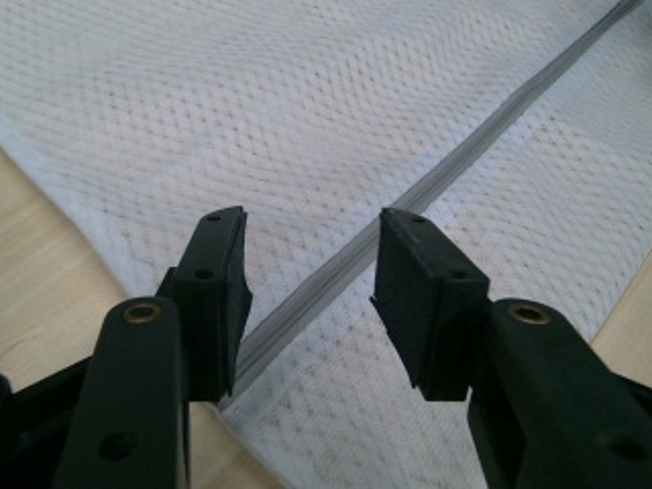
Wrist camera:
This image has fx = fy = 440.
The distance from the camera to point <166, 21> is twenty-two centimetres.
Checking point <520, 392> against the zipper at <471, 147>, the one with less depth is point <520, 392>.
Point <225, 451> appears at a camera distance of thirteen centimetres.
